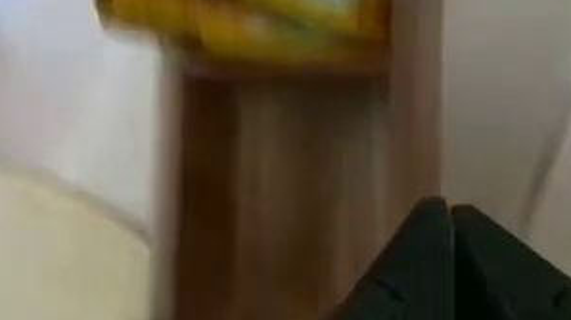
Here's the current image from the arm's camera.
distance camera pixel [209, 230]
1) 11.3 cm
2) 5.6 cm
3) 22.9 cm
3
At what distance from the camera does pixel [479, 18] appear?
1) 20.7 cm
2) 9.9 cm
1
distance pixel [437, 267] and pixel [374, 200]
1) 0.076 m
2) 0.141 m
2
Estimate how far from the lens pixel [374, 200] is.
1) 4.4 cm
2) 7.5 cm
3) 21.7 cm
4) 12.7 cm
3
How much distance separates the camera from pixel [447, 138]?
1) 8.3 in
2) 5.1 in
1
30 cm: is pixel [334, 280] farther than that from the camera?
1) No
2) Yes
1
